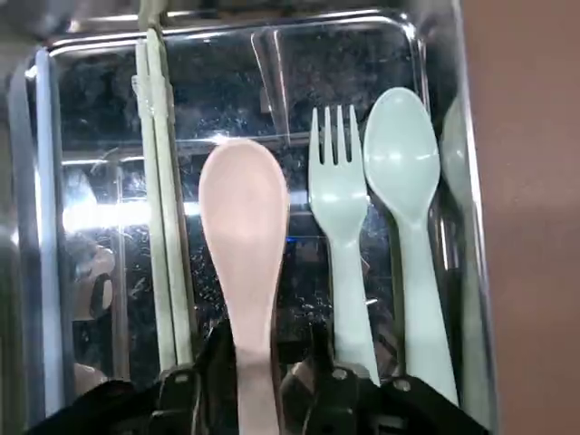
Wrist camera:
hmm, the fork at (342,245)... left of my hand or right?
right
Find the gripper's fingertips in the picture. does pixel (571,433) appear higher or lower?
lower
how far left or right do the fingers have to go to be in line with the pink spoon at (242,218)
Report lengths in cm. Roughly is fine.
left 1 cm
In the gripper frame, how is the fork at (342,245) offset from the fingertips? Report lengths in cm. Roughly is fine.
right 3 cm, then up 4 cm, then forward 1 cm
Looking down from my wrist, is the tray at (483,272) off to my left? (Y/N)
N
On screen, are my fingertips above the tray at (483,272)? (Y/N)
N
